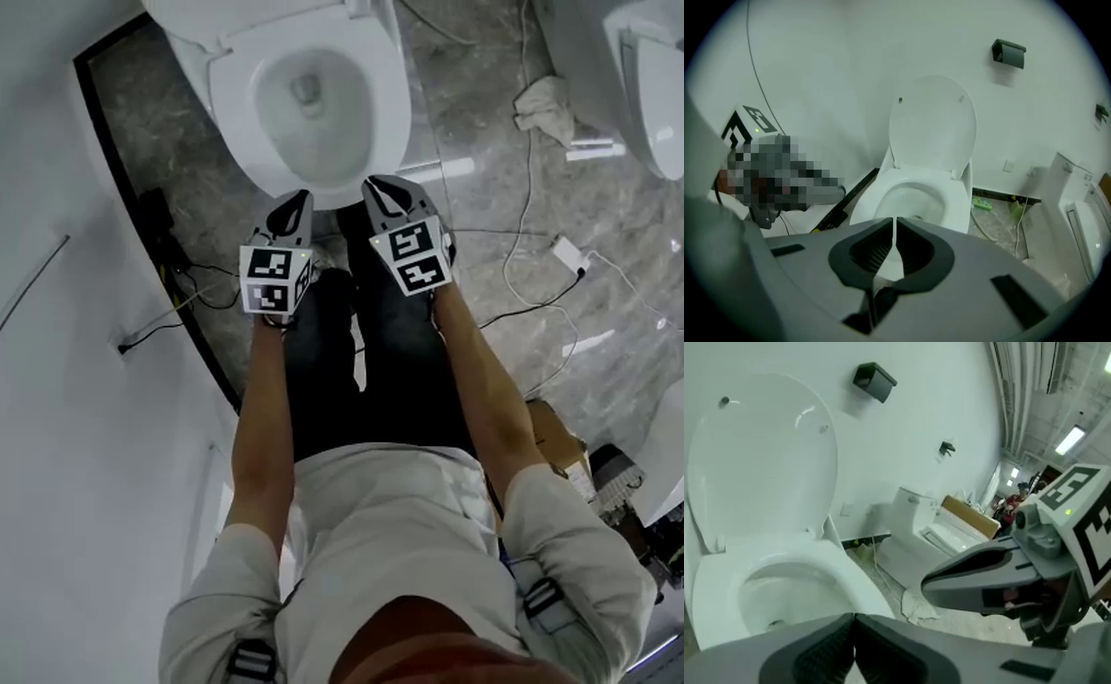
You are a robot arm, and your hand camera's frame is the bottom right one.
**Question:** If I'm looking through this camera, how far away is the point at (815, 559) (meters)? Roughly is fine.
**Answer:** Maybe 0.36m.

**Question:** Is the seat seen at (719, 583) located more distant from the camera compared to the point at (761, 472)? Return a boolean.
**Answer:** false

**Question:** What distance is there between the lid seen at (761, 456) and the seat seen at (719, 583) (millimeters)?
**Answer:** Around 284mm.

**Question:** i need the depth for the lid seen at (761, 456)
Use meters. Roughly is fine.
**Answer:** Roughly 0.29m from the viewpoint.

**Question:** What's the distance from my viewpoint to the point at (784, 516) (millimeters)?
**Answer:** I'd estimate 366mm.

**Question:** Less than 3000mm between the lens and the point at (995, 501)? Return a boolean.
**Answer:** false

